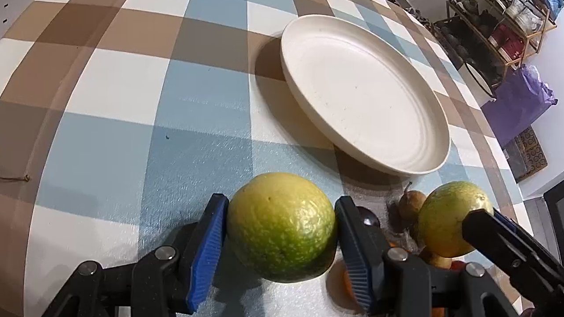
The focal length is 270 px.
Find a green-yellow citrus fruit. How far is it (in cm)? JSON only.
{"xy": [281, 228], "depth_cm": 8.8}
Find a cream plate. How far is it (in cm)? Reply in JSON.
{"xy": [422, 164], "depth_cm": 26.0}
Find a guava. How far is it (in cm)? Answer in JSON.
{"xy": [448, 219], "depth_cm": 12.6}
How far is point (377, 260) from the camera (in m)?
0.069
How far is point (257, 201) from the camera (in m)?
0.093
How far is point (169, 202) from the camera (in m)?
0.158
